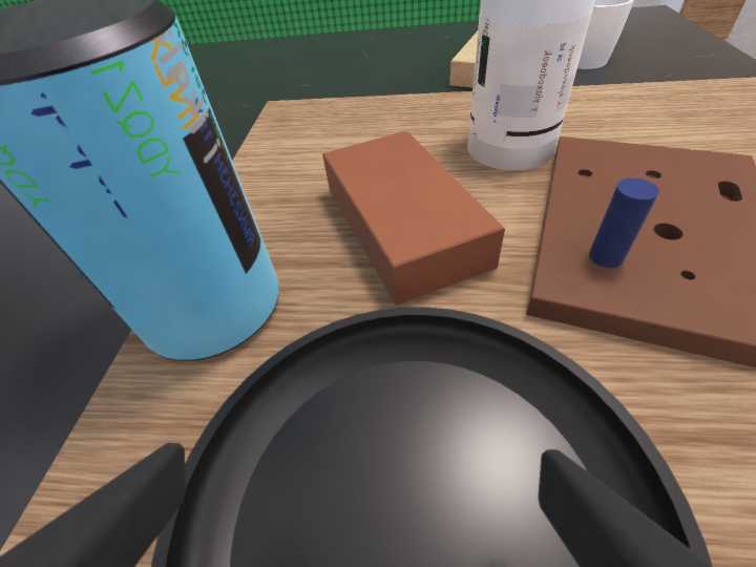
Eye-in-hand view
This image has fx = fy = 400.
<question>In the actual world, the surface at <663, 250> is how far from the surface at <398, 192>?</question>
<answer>about 0.124 meters</answer>
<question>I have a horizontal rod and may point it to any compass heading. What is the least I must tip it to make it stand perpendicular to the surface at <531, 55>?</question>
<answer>about 0 deg</answer>
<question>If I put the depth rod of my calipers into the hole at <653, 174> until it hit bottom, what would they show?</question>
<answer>about 0.003 meters</answer>
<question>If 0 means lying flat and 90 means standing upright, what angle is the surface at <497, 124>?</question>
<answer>about 90 deg</answer>
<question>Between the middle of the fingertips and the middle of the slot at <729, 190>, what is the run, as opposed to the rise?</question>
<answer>about 0.231 meters</answer>
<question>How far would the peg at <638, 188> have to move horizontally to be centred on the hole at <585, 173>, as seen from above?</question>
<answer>about 0.068 meters</answer>
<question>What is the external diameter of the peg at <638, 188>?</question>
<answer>about 0.014 meters</answer>
